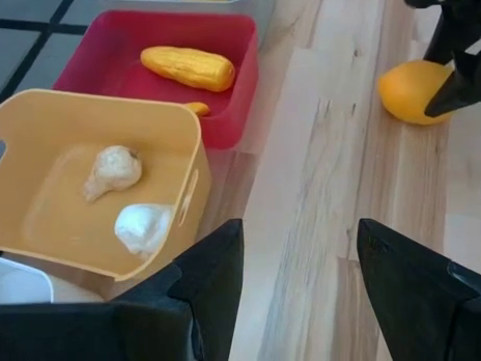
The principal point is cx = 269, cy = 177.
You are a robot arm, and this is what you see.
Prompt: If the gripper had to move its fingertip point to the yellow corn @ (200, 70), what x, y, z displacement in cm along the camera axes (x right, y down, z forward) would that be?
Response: (-8.2, -13.2, 24.2)

